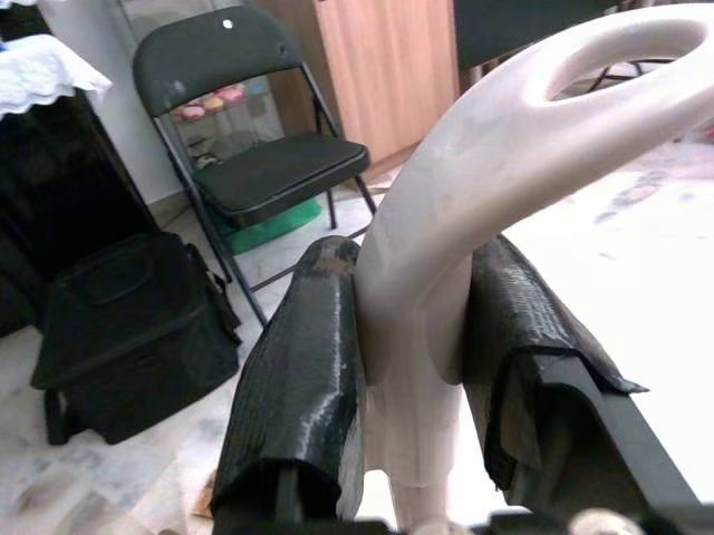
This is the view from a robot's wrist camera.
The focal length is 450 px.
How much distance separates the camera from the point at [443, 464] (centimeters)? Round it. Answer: ~11 centimeters
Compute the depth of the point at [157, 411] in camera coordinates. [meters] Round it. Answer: ~0.99 meters
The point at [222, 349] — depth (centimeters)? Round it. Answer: ~102 centimeters
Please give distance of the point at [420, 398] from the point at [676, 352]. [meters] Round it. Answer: ~1.03 meters
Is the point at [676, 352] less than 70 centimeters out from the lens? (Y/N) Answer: N
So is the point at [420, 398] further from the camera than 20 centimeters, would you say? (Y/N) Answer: N
